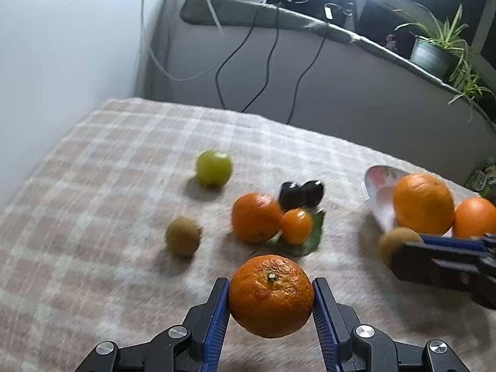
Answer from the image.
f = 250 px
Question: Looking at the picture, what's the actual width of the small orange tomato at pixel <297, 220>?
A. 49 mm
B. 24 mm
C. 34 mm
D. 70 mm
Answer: B. 24 mm

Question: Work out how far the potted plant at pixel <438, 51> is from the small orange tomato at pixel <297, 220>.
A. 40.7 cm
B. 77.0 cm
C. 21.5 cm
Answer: B. 77.0 cm

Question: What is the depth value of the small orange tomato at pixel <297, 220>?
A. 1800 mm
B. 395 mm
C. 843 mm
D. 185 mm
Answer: D. 185 mm

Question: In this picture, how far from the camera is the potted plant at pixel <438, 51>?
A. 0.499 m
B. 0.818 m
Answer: A. 0.499 m

